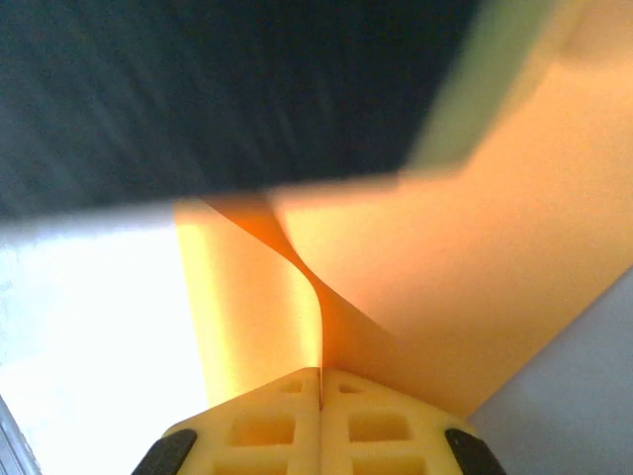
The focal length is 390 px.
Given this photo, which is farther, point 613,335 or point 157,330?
point 157,330

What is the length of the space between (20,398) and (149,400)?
0.141 metres

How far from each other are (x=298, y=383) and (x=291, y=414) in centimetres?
1.2

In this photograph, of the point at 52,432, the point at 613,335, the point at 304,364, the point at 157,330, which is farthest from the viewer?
the point at 52,432

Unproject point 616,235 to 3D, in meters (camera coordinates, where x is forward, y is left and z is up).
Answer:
(0.059, -0.046, 0.001)

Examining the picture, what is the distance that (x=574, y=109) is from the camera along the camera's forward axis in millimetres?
61

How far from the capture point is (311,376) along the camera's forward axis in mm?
84

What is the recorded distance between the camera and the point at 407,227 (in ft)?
0.257

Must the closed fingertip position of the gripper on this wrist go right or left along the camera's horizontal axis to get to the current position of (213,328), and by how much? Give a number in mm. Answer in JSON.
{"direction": "left", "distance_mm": 32}

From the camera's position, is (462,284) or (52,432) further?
(52,432)

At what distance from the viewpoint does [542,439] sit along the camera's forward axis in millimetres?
68

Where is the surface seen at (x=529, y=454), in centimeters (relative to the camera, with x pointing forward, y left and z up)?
(7.0, -3.9, -3.9)

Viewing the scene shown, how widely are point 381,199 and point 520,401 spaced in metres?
0.046

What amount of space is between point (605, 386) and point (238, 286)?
0.276 ft

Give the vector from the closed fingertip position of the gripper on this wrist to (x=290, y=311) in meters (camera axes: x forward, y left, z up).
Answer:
(0.007, 0.007, 0.017)

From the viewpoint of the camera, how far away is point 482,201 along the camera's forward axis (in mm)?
70

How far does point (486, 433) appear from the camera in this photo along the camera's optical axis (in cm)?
7.4

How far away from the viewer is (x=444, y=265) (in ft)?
0.246

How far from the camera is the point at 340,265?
89mm

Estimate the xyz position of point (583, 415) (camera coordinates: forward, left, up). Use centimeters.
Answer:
(6.4, -4.5, -2.9)

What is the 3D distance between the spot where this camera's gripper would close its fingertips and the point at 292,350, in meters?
0.013

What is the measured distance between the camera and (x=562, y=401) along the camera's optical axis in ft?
0.216

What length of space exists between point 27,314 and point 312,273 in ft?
0.621

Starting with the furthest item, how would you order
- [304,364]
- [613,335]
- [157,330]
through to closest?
[157,330] → [304,364] → [613,335]

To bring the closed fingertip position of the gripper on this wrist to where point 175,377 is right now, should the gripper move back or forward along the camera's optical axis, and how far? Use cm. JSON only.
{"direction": "forward", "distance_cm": 3.8}

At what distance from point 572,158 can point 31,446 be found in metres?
0.292
